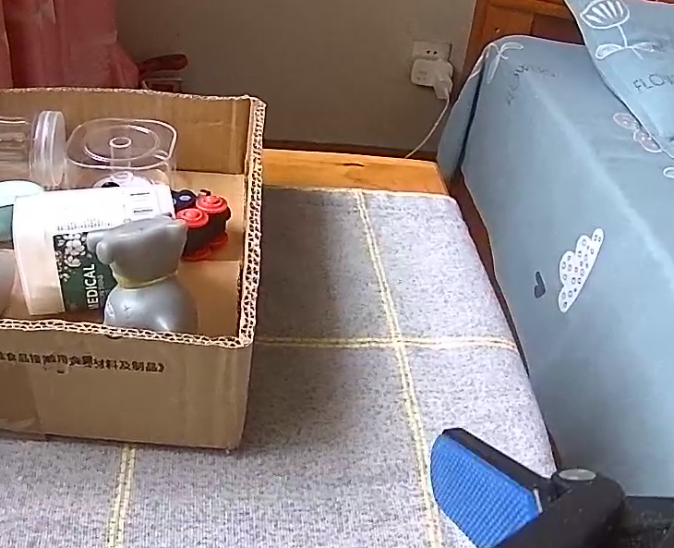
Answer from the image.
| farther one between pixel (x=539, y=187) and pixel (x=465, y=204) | pixel (x=465, y=204) |
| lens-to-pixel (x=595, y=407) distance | 0.823 metres |
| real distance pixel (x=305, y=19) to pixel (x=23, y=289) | 1.164 metres |
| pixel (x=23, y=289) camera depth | 0.354 metres |
